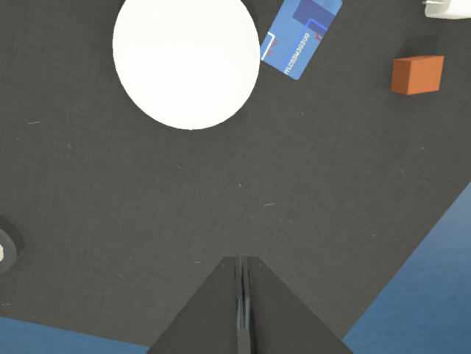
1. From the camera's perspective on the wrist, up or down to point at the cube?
Up.
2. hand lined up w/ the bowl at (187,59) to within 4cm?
Nope.
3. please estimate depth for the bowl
30.3cm.
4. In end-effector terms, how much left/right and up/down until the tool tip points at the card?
6.9cm to the right, 9.6cm up.
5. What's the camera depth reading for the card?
30.2cm.
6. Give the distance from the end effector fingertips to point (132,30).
26.0cm.
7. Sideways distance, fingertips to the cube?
18.9cm to the right.
